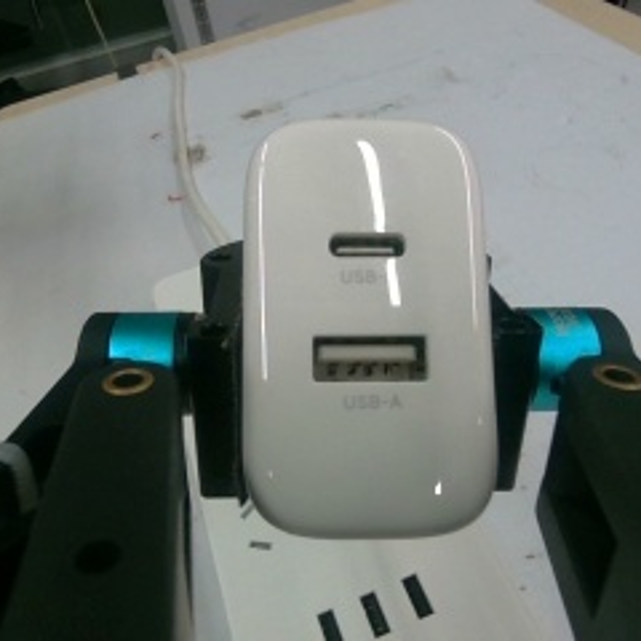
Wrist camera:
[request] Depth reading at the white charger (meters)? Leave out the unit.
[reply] 0.081
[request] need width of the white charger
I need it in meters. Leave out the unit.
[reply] 0.035
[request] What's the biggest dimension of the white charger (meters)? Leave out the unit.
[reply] 0.059
